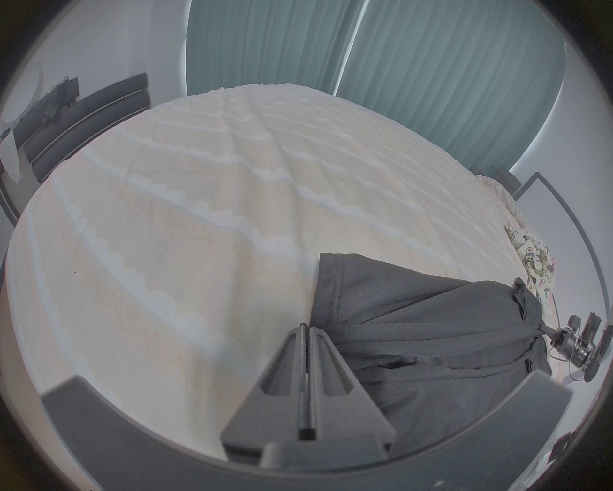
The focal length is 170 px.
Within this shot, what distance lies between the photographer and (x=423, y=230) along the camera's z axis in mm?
189

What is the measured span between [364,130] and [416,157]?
175 millimetres

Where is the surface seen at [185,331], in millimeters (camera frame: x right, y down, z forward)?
(-70, 50, 76)

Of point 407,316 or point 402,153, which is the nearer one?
point 407,316

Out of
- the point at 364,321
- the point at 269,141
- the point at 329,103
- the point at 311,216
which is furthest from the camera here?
the point at 329,103

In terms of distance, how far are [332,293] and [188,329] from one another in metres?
0.09

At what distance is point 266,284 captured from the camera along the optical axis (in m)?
0.11

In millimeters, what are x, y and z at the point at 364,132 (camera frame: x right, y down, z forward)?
(159, -307, 382)

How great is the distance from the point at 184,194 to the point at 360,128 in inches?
18.64

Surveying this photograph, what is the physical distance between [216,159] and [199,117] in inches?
7.82

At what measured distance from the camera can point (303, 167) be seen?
0.20m

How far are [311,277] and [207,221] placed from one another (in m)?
0.09

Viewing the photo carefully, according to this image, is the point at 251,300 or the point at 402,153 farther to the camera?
the point at 402,153

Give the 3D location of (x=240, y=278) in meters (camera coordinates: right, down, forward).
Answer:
(-0.043, 0.022, 0.104)

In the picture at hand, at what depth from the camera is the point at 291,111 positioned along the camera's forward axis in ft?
1.13

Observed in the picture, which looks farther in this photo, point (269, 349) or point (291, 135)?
point (291, 135)

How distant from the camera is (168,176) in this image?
13.9 cm

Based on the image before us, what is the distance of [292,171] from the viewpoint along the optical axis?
0.604 ft

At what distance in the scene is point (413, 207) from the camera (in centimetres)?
21.4

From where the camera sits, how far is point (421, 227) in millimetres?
191

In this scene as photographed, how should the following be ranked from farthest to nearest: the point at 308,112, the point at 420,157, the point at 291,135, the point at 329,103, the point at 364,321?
the point at 329,103 > the point at 420,157 > the point at 308,112 > the point at 291,135 > the point at 364,321

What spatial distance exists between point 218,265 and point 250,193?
0.08m

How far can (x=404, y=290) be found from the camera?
124mm
